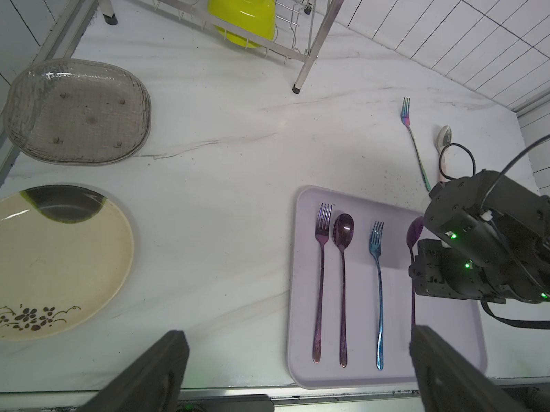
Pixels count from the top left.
Prompt: Is the point at (98,128) more in the foreground than the point at (52,317)? True or false?
Response: False

Prompt: How far away does the point at (499,71) sit from the point where this was shot? In cm, please.
Response: 61.6 cm

Prompt: Tell me the distance from the camera to the point at (375,39). In cm, please.
Response: 58.0 cm

Prompt: quick check: the point at (155,329) or the point at (444,329) closer to cam?
Response: The point at (155,329)

Prompt: What distance separates the point at (38,365) from the camera? In cm, please.
Response: 24.0 cm

Prompt: In three-dimensional space, how far apart are the point at (375,39) and the point at (52,317)? In cm, please.
Response: 77.8 cm

Prompt: What is the Euclidean distance between the point at (444,329) and the point at (98,128)? In cm, please.
Response: 61.9 cm

